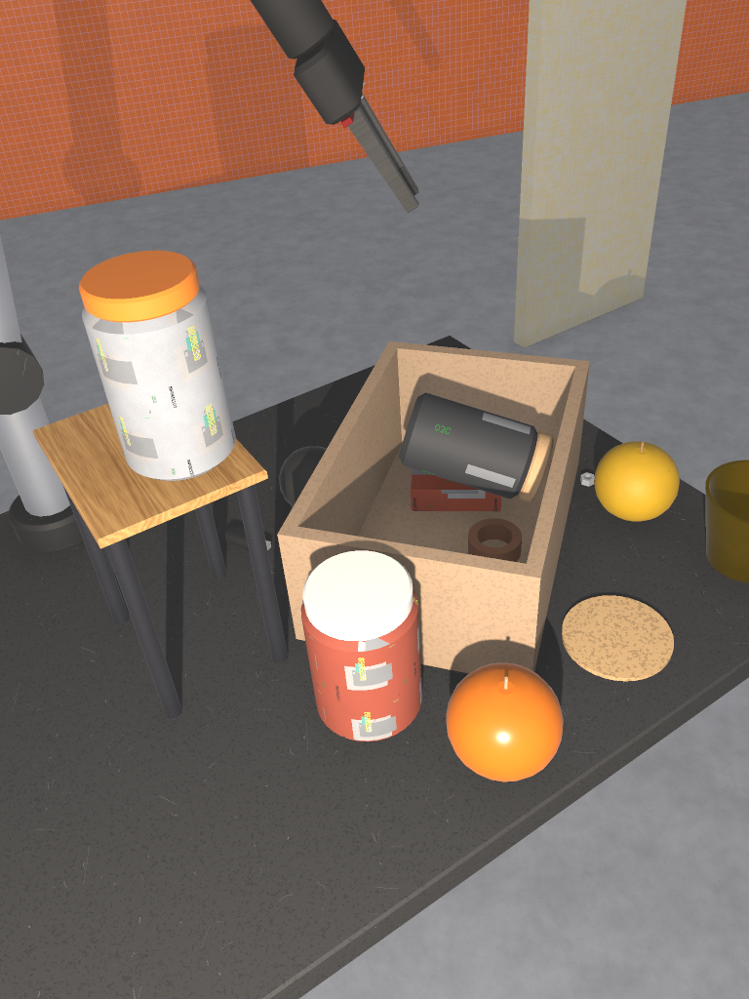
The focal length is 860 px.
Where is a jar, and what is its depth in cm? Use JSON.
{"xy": [363, 644], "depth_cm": 57.9}
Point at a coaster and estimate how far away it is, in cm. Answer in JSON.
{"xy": [617, 638], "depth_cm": 70.7}
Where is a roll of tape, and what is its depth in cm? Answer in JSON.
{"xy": [495, 533], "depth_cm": 80.4}
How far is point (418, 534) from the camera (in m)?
0.82
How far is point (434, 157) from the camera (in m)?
3.66
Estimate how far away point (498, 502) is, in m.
0.83
